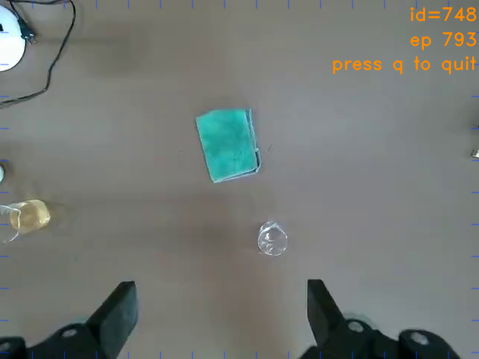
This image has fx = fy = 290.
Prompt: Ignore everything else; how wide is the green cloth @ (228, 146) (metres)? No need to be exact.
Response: 0.12

